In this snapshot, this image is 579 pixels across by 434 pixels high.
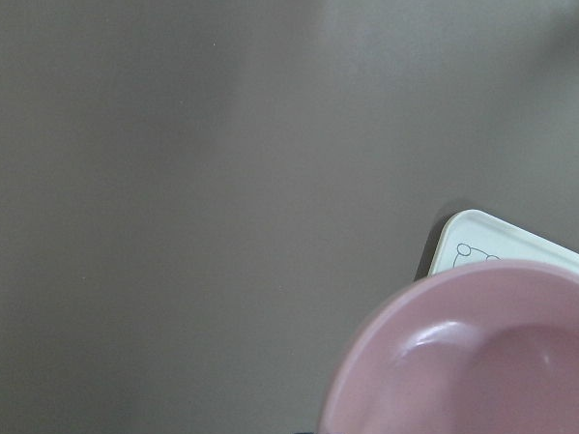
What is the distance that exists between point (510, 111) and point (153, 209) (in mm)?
380

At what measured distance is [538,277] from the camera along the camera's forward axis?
18.4 centimetres

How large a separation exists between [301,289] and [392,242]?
104mm

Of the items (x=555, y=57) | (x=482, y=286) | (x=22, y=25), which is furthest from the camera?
(x=555, y=57)

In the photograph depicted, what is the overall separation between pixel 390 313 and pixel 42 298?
279 millimetres

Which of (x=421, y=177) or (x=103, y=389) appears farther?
(x=421, y=177)

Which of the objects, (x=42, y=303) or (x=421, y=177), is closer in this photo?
(x=42, y=303)

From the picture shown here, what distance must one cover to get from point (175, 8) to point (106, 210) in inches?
6.69

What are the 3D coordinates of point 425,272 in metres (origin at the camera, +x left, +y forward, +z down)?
(-0.138, 0.456, 0.056)

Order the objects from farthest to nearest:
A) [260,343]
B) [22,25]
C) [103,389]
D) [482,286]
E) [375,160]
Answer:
[375,160] → [260,343] → [103,389] → [22,25] → [482,286]

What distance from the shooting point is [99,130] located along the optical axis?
1.136 ft

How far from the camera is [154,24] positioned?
1.164 ft

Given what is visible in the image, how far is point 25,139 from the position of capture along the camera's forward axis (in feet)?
1.08

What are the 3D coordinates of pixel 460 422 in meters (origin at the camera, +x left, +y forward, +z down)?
(-0.079, 0.206, 0.095)

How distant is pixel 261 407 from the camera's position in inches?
15.93

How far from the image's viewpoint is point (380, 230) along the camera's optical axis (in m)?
0.43

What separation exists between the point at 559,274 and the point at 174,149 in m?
0.28

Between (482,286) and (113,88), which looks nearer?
(482,286)

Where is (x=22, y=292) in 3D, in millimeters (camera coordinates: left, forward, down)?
(200, 335, 57)

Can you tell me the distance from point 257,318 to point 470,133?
28.4cm

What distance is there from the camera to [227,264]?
1.268 ft

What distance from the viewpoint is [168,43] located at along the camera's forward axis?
359 mm

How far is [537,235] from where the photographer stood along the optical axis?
0.50m
